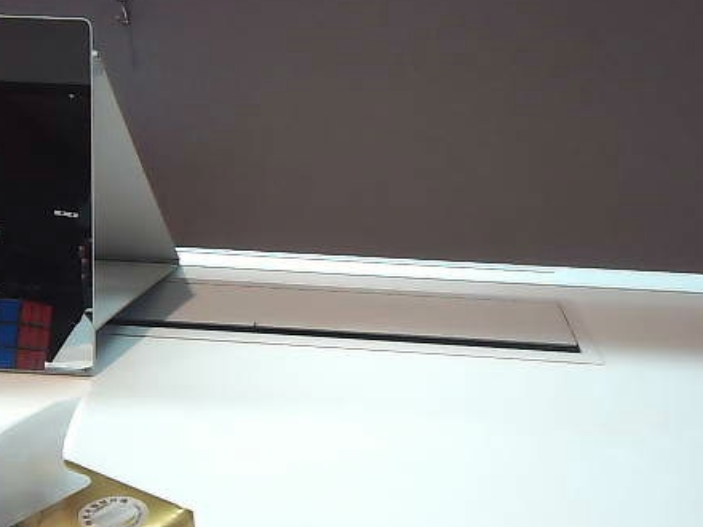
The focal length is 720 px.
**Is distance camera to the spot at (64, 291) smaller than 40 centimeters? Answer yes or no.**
no

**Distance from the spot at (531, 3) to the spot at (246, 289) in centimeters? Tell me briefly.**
It comes to 33 centimeters.

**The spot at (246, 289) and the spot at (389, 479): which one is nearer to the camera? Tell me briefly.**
That's the spot at (389, 479).

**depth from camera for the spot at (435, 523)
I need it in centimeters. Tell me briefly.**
About 36 centimeters.

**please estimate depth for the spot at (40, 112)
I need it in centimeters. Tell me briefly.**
48 centimeters or so.

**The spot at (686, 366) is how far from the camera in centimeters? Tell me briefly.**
The camera is 53 centimeters from the spot at (686, 366).

